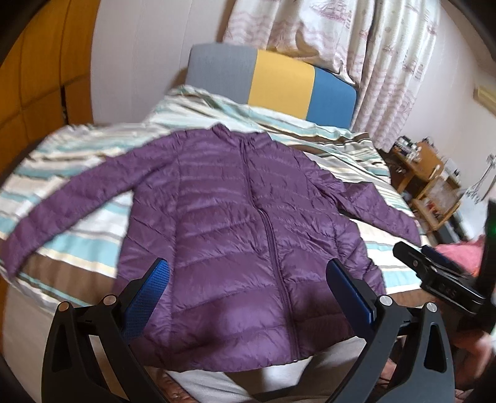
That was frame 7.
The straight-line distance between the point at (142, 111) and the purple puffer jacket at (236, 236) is one hundred fifty-six centimetres.
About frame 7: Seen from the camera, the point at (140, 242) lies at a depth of twenty-five centimetres.
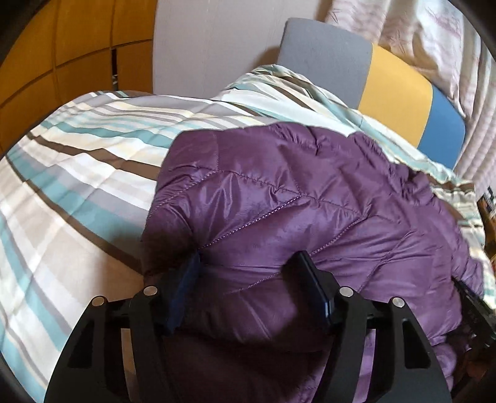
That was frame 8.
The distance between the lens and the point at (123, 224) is fourteen centimetres.
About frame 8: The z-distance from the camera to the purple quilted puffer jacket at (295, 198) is thirteen centimetres.
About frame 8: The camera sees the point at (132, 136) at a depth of twenty-one centimetres.
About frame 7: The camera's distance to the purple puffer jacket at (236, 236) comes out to twenty-nine centimetres.
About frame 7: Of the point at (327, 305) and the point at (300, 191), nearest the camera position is the point at (327, 305).
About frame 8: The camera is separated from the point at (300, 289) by ten centimetres.
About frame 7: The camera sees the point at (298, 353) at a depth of nineteen centimetres.
